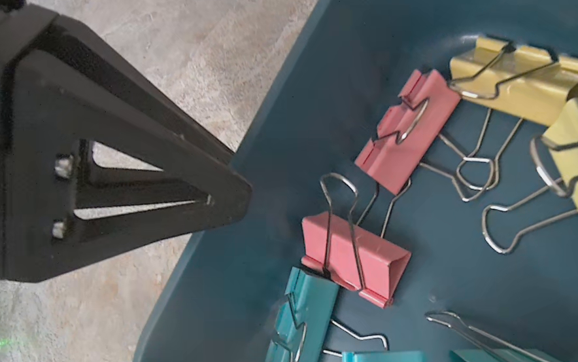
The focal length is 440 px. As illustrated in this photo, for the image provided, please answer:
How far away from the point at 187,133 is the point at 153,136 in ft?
0.116

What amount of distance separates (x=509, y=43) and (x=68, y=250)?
0.187 metres

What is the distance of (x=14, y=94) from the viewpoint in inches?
5.18

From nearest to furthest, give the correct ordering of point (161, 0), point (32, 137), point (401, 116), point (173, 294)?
1. point (32, 137)
2. point (173, 294)
3. point (401, 116)
4. point (161, 0)

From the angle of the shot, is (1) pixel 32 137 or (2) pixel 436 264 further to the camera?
(2) pixel 436 264

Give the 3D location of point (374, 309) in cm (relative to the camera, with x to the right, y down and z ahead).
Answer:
(4.1, 5.7, 19.9)

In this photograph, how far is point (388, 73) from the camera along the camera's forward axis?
21.3cm

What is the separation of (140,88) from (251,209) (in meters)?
0.059

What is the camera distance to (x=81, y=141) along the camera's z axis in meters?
0.151

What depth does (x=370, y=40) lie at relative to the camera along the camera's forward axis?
0.196 m

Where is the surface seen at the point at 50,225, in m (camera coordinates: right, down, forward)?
(-0.073, 0.014, 0.149)

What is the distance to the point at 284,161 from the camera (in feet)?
0.634

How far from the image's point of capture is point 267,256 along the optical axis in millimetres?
208

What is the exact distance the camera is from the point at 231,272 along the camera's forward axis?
7.82 inches

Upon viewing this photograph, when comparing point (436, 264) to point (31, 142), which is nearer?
point (31, 142)

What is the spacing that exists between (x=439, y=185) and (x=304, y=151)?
0.207 feet

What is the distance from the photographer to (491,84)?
18.0 centimetres

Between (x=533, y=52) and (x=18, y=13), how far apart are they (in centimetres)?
18.6

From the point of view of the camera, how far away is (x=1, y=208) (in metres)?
0.144

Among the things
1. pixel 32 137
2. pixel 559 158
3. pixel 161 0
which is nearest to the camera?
pixel 32 137

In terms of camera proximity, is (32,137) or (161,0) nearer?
(32,137)

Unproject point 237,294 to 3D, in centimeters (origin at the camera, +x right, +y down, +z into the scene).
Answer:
(-2.3, 5.0, 20.5)

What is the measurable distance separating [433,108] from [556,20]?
2.20 inches
